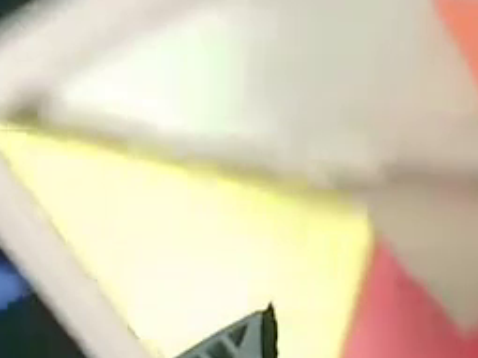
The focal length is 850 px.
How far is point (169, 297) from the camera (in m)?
0.149
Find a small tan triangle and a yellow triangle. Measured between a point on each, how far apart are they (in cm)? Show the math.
Small tan triangle: pixel (477, 242), depth: about 14.3 cm
Yellow triangle: pixel (190, 248), depth: about 14.6 cm
Difference across the image: about 4.9 cm
Depth difference = 14.6 - 14.3 = 0.3 cm
Total distance = sqrt(difference across the image^2 + depth difference^2) = sqrt(4.9^2 + 0.3^2) = 4.9 cm
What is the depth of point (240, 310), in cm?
14.9
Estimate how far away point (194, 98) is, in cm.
14.0
